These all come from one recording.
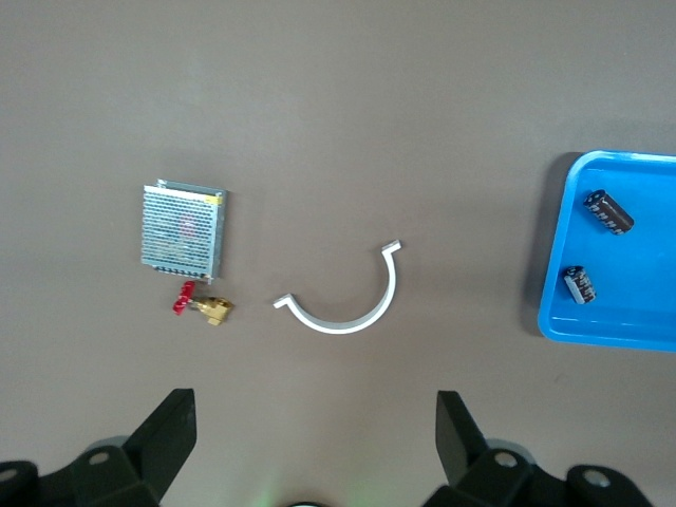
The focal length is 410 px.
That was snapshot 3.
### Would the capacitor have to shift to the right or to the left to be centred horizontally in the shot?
left

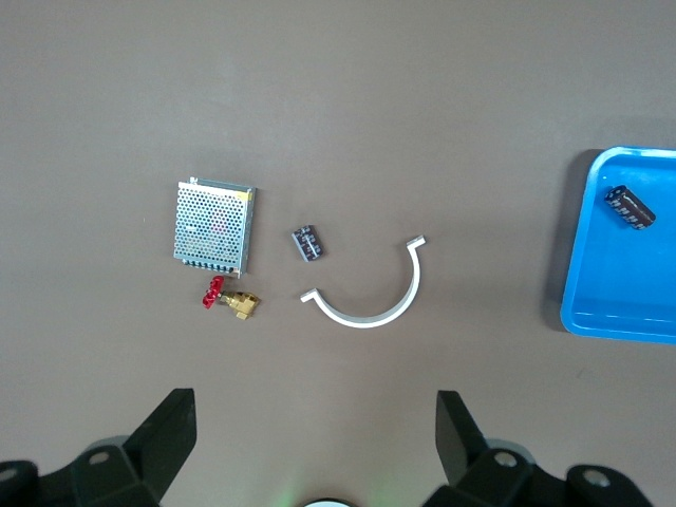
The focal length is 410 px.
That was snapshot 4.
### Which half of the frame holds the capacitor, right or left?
right

